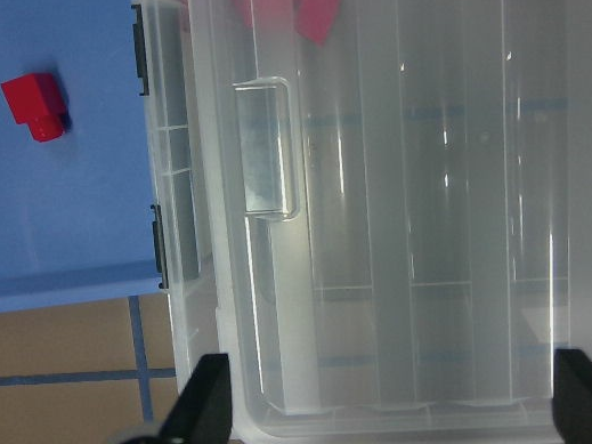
State the lateral offset of the red block at column 33, row 96 with respect to the gripper tips.
Options: 28.5 centimeters right | 28.5 centimeters left
Answer: 28.5 centimeters left
Compute the depth of the red block at column 33, row 96 in camera coordinates.
Options: 80.1 centimeters | 25.7 centimeters | 45.4 centimeters | 14.6 centimeters
Answer: 45.4 centimeters
